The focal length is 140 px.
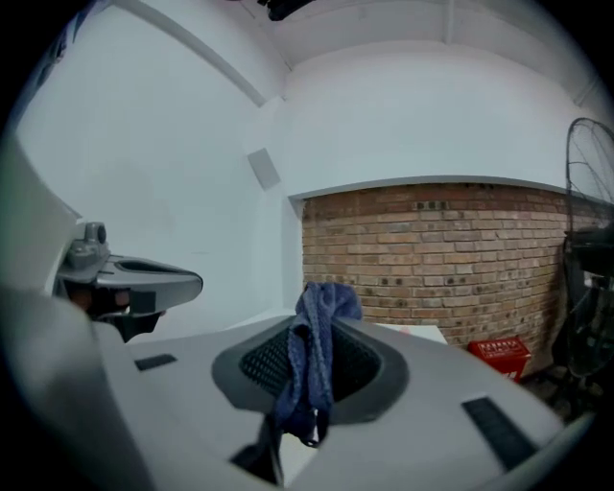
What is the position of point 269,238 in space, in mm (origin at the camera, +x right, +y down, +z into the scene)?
(-243, -45, 839)

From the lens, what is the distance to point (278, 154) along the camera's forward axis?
30.88 inches

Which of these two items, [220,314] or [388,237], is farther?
[388,237]

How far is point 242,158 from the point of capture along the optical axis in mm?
725

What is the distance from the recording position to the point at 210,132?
1.737ft

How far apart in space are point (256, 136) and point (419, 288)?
4.199 feet

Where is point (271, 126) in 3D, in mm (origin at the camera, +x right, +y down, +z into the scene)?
(-232, -731, 718)

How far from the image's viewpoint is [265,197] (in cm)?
87.2

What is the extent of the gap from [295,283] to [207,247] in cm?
54.2

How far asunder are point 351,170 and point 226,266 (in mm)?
803

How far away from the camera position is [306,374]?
7.5 cm

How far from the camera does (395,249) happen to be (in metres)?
0.725

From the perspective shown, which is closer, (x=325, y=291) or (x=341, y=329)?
(x=341, y=329)

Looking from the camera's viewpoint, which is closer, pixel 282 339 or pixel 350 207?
pixel 282 339

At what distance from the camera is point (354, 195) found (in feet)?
2.758

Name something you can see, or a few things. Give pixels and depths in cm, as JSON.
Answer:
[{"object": "cloth", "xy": [314, 361], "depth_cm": 7.6}]

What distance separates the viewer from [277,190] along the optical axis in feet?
2.743

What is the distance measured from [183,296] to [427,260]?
92.5cm
